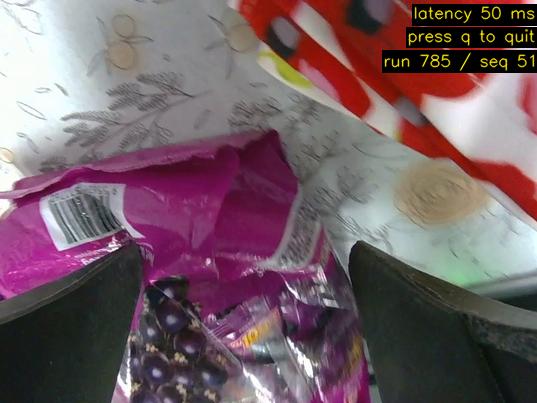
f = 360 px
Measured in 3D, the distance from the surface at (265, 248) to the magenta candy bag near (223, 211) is 2.0 cm.
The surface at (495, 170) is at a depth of 9.6 cm.
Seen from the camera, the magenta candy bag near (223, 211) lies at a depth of 13.0 cm.
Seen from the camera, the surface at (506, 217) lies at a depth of 16.3 cm.
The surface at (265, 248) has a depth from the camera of 13.0 cm.
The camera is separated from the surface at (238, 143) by 14.5 cm.
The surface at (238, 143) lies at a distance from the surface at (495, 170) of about 8.7 cm.
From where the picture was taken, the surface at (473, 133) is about 9.2 cm away.
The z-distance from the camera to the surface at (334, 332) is 15.9 cm.
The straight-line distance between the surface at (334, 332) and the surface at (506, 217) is 9.0 cm.
